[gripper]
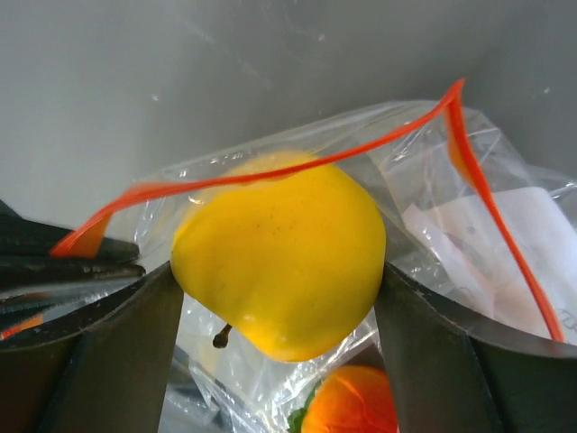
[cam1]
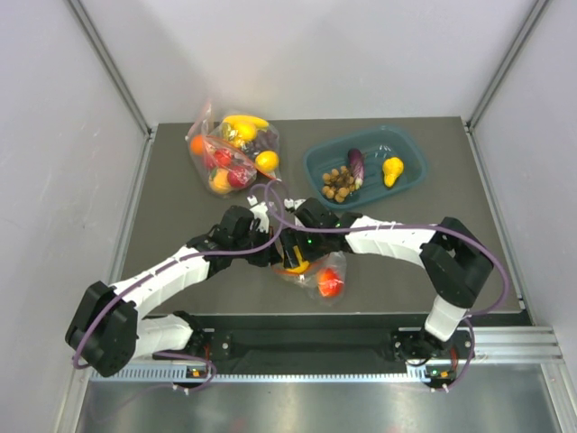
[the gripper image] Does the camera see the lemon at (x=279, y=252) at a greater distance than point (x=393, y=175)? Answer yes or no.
no

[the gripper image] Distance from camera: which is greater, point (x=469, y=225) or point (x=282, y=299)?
Point (x=469, y=225), I'd say.

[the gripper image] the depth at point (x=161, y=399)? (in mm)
Its depth is about 119 mm.

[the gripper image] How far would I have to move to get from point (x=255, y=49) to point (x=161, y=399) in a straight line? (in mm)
Straight line: 145 mm.

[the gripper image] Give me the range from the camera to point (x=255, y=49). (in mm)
Approximately 158 mm.

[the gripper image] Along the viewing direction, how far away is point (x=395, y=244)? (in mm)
It's about 163 mm away.

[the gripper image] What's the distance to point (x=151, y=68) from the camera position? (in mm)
Roughly 179 mm from the viewpoint.

